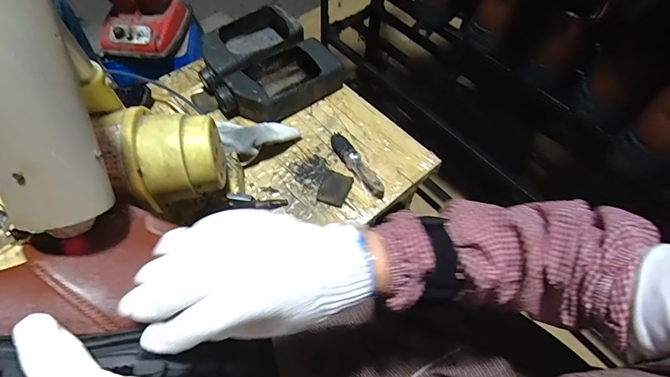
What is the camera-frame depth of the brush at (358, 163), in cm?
59.9
